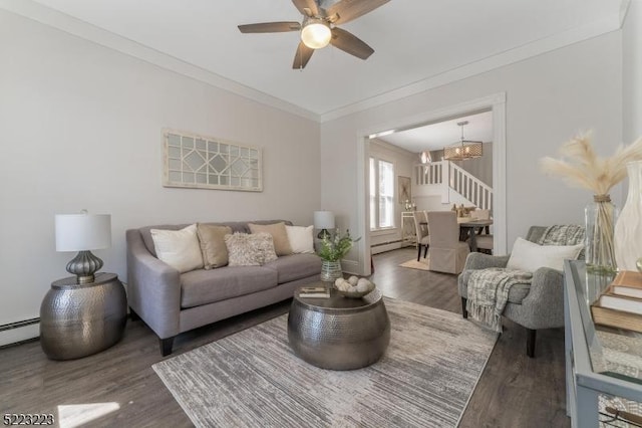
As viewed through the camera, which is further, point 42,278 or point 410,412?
point 42,278

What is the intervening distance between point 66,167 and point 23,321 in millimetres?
1302

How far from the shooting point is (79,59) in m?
2.35

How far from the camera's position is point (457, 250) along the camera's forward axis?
4.18m

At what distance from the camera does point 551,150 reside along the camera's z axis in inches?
102

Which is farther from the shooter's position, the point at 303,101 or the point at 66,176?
the point at 303,101

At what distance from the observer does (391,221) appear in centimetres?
699

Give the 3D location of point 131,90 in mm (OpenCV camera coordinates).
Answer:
(-1927, -1252, 2639)

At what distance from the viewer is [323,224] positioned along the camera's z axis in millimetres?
3967

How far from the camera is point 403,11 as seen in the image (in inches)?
87.2

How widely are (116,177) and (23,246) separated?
87 centimetres

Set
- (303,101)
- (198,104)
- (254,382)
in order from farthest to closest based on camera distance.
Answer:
(303,101), (198,104), (254,382)

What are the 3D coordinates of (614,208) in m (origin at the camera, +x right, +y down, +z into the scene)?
(1.28, -0.02, 1.13)

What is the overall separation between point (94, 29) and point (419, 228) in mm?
5312

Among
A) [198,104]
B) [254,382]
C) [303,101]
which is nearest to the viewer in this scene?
[254,382]

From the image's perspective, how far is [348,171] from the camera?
430cm

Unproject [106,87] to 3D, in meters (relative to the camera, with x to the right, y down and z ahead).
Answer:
(-2.06, -1.21, 2.49)

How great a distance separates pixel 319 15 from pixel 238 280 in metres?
2.19

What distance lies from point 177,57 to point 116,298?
8.42 feet

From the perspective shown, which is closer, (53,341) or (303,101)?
(53,341)

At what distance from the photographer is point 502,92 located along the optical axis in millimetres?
2848

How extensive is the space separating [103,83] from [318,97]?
2578 millimetres

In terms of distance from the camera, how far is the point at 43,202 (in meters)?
2.17
